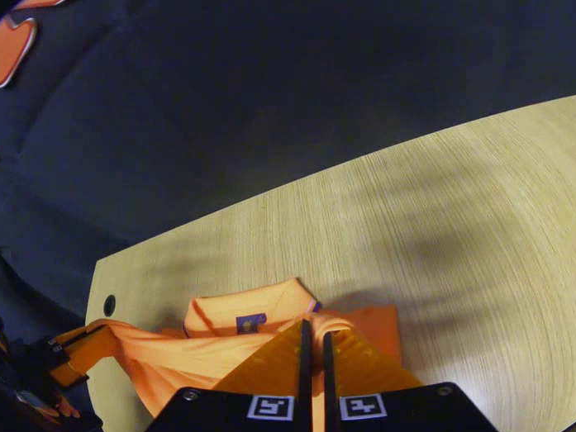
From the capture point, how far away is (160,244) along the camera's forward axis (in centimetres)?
41.4

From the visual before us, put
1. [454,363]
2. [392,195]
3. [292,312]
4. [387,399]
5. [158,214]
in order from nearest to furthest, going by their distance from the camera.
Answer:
[387,399], [454,363], [292,312], [392,195], [158,214]

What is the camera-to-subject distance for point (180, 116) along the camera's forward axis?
0.225 m

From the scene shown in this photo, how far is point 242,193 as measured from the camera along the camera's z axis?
36.1 centimetres

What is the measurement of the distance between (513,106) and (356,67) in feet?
0.759

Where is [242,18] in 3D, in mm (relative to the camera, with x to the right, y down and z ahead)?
(-37, -161, 140)

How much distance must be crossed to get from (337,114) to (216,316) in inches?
10.76

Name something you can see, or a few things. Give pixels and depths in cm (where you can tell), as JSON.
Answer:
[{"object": "collar", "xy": [250, 308], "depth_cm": 25.7}, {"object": "shirt", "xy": [175, 369]}, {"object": "table", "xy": [506, 254], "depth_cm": 16.9}]

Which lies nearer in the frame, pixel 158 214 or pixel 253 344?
pixel 253 344

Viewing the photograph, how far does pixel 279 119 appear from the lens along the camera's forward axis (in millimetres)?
242

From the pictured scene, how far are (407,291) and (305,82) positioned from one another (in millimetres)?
222

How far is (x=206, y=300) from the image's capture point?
0.286 metres

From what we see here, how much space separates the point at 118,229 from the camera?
42.8 cm

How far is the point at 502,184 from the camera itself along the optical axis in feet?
0.669

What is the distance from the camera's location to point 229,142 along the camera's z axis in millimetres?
266

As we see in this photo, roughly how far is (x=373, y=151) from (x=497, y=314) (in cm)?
24.4

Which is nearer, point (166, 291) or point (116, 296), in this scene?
point (166, 291)

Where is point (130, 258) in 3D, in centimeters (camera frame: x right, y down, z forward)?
(-30.4, 9.3, 44.0)
